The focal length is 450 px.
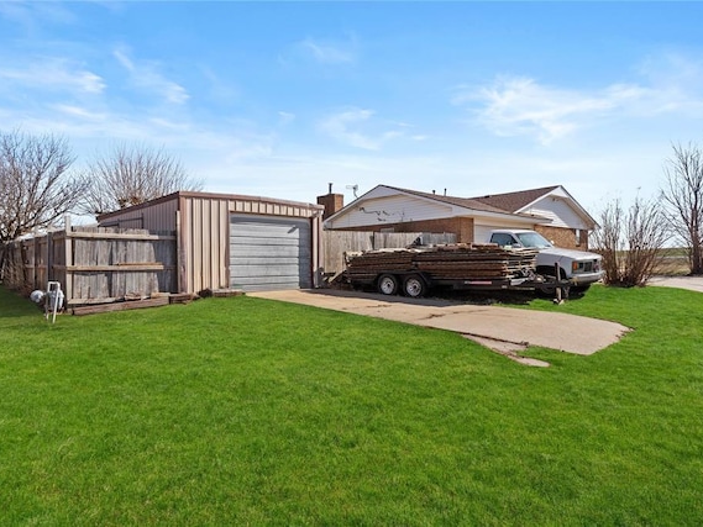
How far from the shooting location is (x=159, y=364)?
5.23m

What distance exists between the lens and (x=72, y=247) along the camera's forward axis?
9.46m

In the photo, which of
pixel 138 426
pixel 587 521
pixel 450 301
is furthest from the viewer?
pixel 450 301

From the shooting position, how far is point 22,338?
6.55m

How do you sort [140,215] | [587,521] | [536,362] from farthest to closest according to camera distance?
[140,215] → [536,362] → [587,521]

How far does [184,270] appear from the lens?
11.1 m

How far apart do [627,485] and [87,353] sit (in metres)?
5.82

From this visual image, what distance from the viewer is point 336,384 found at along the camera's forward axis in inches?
184

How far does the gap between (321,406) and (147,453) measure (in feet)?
4.87

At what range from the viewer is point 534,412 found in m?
4.12

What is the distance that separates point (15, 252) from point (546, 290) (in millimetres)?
16934

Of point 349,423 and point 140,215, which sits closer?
point 349,423

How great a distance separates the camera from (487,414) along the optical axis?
13.3 ft

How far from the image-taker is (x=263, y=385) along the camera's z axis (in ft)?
15.1

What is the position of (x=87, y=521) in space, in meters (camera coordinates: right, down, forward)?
(-1.46, 1.42, 2.47)

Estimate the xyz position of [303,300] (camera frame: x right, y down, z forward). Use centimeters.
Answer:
(-116, 89, 1082)

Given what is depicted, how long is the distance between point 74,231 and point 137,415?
7251 millimetres

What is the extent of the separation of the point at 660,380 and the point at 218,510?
4943mm

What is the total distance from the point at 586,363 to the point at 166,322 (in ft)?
21.4

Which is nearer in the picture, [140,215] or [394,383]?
[394,383]

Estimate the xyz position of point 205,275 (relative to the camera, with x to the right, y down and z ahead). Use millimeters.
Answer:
(-3761, 320, 11601)

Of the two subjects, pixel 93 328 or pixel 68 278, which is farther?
pixel 68 278

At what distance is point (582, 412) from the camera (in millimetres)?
4149
